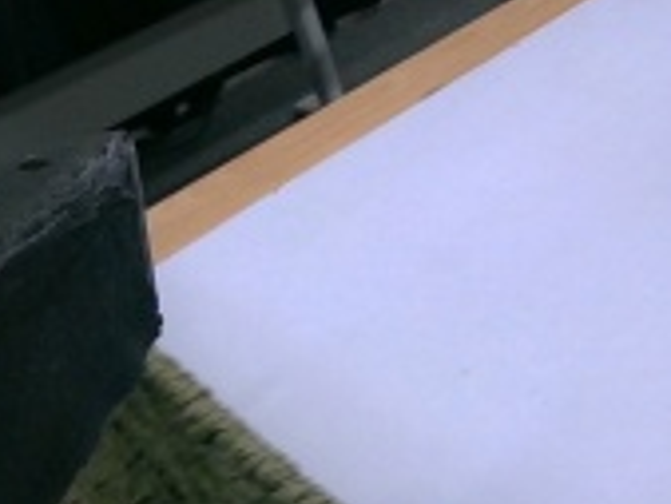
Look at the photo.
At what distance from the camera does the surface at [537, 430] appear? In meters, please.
0.302 m.

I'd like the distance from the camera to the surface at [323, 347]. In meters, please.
0.375 m.

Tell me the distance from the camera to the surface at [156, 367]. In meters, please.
0.191 m.

